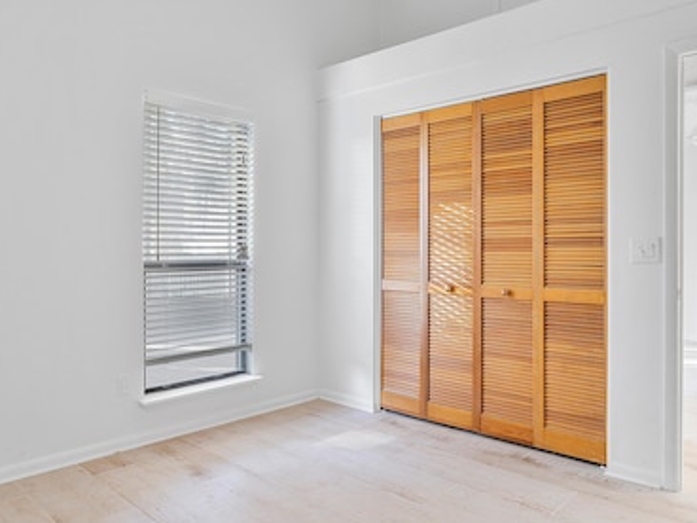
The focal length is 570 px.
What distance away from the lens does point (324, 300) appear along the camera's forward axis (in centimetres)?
443

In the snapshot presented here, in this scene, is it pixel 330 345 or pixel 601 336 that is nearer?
pixel 601 336

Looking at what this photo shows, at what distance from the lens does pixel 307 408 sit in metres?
4.21

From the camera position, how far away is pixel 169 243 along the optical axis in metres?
3.53

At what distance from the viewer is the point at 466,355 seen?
3733 mm

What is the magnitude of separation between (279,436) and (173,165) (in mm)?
1841

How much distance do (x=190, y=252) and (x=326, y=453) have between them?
4.95ft

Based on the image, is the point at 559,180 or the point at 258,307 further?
the point at 258,307

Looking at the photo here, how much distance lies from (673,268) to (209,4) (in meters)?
3.13

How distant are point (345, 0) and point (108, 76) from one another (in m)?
2.13

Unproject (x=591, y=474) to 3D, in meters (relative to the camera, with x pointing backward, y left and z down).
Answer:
(-3.07, -1.26, 1.11)

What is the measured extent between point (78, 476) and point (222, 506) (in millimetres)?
896

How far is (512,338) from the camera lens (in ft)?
11.5

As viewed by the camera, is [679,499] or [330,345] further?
[330,345]

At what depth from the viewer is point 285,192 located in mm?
4176

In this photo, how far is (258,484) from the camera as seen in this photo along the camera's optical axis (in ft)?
9.63

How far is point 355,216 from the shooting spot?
13.9 feet

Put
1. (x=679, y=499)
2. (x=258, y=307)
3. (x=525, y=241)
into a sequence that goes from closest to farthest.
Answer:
(x=679, y=499), (x=525, y=241), (x=258, y=307)

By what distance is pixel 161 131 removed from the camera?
137 inches

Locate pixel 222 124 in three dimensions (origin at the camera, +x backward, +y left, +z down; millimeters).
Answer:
(-3799, 861, -933)

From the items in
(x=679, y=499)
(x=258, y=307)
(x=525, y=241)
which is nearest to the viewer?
(x=679, y=499)

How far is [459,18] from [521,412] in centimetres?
283

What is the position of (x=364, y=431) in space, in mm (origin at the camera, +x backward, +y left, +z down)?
(-3753, -96, 1101)
